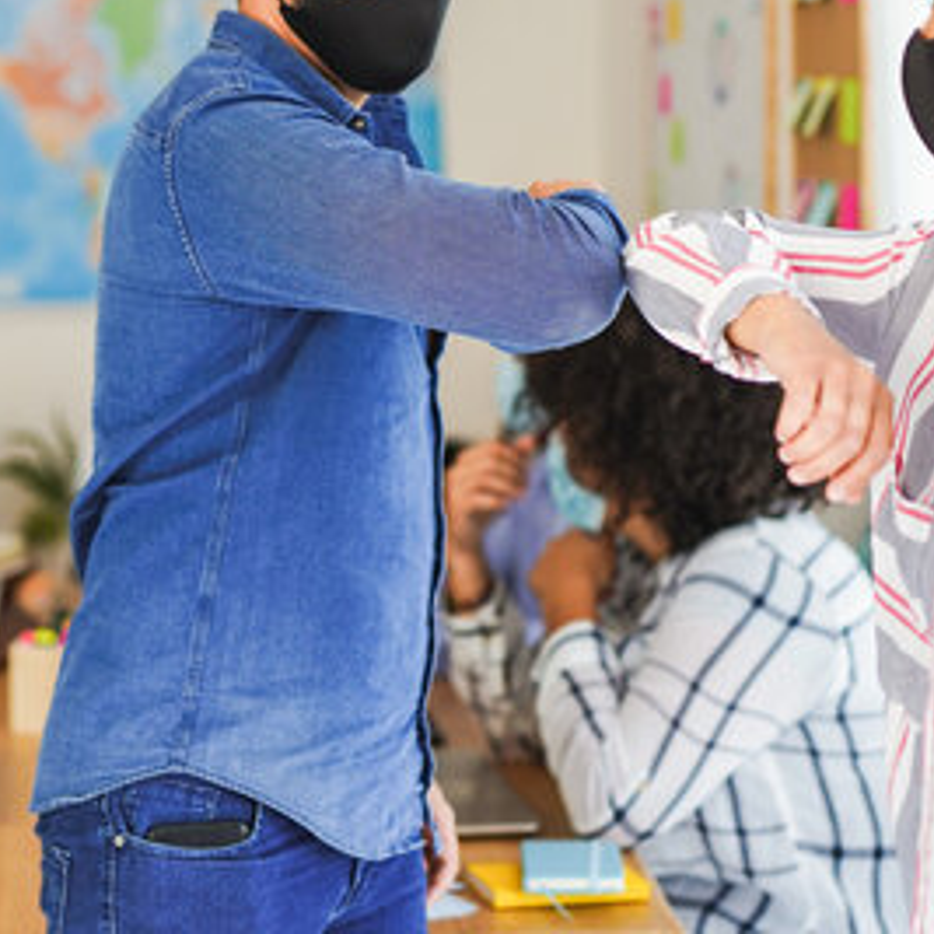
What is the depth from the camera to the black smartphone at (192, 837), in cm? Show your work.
Edges: (143, 838), (253, 832)
True span across the line of sight ≈ 7.5 cm
Span in pixels = sqrt((253 - 143)^2 + (838 - 832)^2) = 110 px
Focal length ≈ 1910 px
Distance = focal length * true span / span in pixels = 1910 * 7.5 / 110 = 130.2 cm
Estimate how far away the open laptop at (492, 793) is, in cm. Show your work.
Edges: (435, 750), (539, 831)
True span across the line of sight ≈ 14.9 cm
Span in pixels = sqrt((539 - 435)^2 + (831 - 750)^2) = 132 px
Distance = focal length * true span / span in pixels = 1910 * 14.9 / 132 = 215.6 cm
